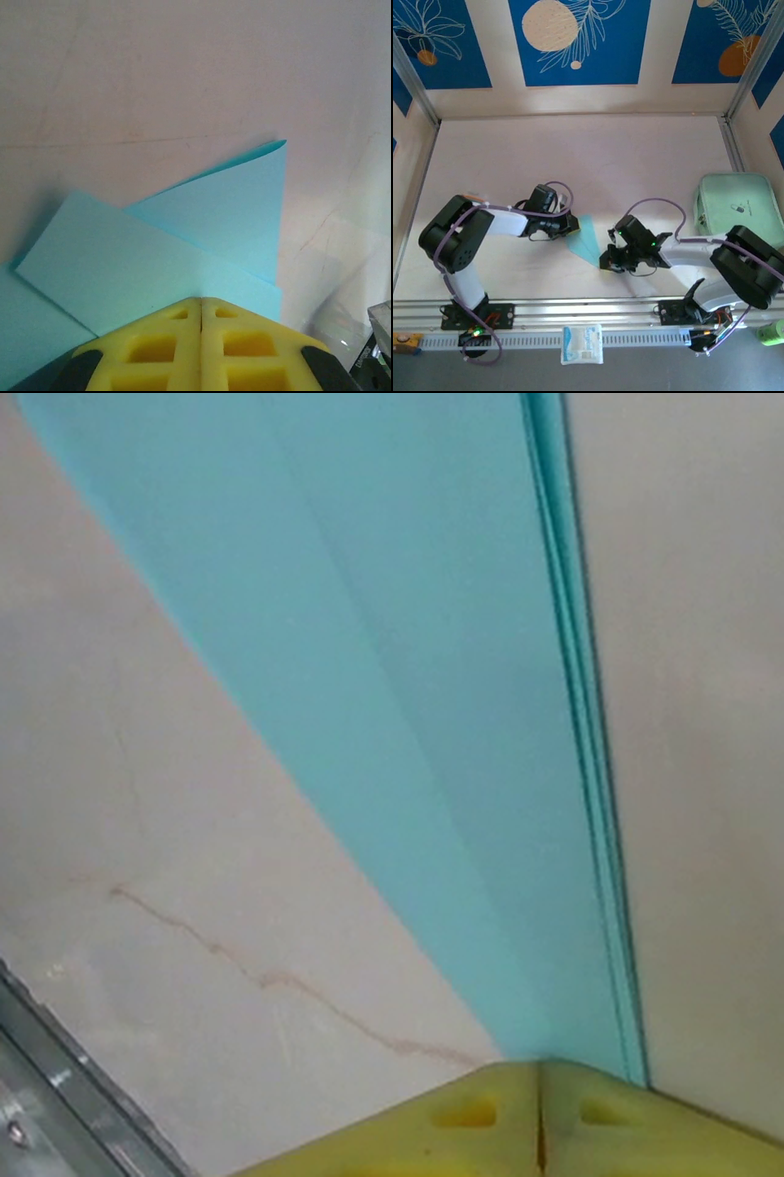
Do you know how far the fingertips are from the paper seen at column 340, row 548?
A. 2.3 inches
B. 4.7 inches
A.

